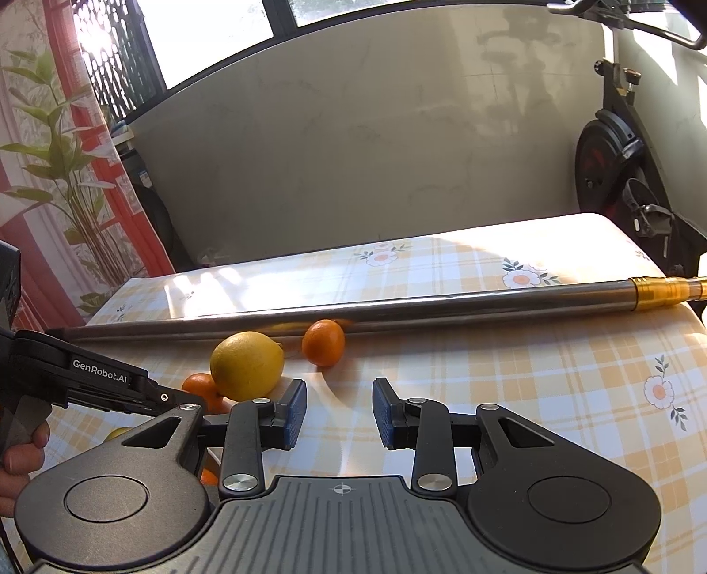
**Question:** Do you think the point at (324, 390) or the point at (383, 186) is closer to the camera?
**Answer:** the point at (324, 390)

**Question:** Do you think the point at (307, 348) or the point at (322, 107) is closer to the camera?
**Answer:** the point at (307, 348)

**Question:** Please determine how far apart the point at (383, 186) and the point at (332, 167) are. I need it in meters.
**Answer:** 0.24 meters

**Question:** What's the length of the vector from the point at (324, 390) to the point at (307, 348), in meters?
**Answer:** 0.04 meters

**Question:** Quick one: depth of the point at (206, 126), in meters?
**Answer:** 1.34 meters

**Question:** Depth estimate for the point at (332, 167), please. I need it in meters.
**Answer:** 1.36 meters

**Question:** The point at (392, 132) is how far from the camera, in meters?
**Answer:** 1.21 meters

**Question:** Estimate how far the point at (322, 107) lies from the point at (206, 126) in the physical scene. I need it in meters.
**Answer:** 0.59 meters

